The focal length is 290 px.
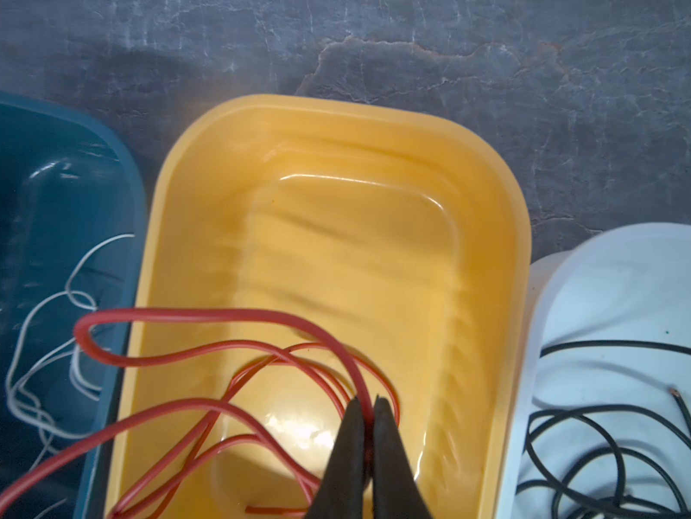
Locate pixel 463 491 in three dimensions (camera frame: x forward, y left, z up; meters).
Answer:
(0.132, -0.054, -0.099)

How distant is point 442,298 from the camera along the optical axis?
17.5 cm

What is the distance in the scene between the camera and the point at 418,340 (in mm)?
178

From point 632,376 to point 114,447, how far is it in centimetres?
27.2

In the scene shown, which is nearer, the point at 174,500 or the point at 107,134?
the point at 107,134

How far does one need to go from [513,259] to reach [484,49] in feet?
0.458

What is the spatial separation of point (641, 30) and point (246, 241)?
272 millimetres

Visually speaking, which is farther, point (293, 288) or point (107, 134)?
point (293, 288)

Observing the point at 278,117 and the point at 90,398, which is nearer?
the point at 278,117

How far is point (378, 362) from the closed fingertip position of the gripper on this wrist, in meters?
0.089

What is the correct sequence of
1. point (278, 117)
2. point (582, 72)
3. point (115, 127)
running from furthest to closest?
point (115, 127) > point (582, 72) > point (278, 117)

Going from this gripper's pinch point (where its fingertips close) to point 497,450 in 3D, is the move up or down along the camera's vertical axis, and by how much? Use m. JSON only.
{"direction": "down", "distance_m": 0.023}

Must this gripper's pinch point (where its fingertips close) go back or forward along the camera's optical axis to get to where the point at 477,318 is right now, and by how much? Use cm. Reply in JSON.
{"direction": "forward", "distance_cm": 4.8}

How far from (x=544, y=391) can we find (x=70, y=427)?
315 millimetres

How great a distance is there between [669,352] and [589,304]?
5.2 cm

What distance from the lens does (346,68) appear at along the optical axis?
18.8 centimetres

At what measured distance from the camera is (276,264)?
19.2 centimetres

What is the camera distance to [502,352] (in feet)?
0.369

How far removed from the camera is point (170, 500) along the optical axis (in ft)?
0.556

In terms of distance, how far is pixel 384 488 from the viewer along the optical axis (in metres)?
0.062

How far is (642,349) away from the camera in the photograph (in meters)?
0.158

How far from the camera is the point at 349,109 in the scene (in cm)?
12.1

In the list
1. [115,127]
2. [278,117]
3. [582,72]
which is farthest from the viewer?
[115,127]

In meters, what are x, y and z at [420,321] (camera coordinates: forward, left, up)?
(0.178, -0.047, -0.036)

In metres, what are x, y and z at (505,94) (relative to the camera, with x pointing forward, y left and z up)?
(0.171, -0.100, 0.097)

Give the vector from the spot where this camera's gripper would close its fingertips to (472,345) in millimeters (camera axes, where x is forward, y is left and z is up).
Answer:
(49, -59, 6)

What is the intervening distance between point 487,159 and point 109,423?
198mm
